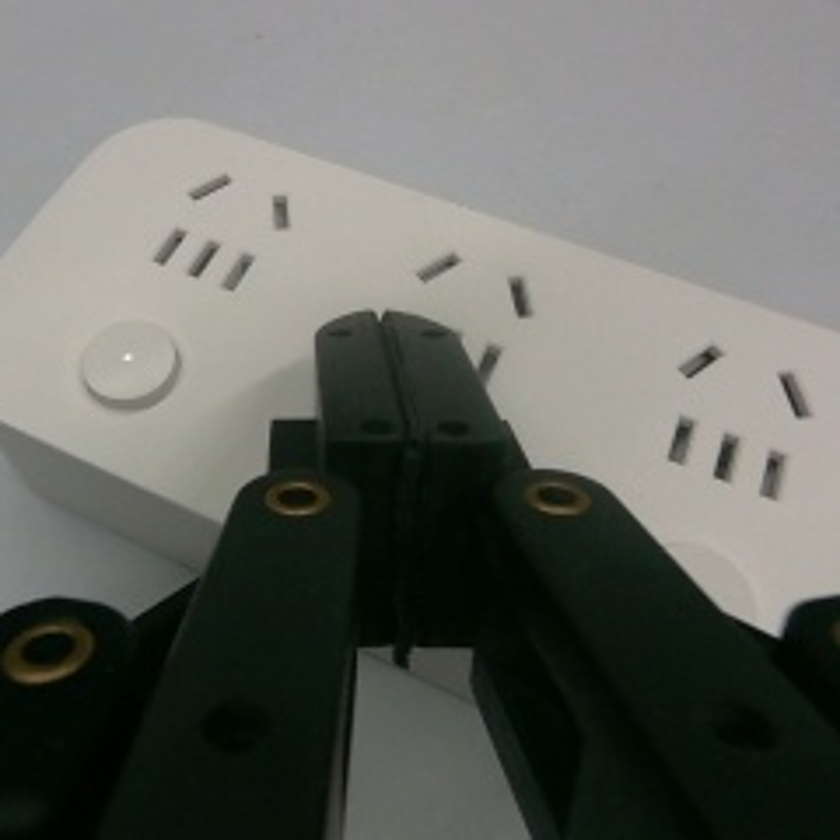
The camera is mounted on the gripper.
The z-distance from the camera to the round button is 12 cm.
